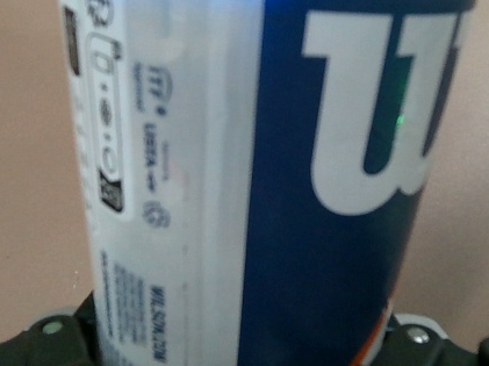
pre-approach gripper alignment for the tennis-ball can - Right by 1 centimetre; up by 9 centimetres
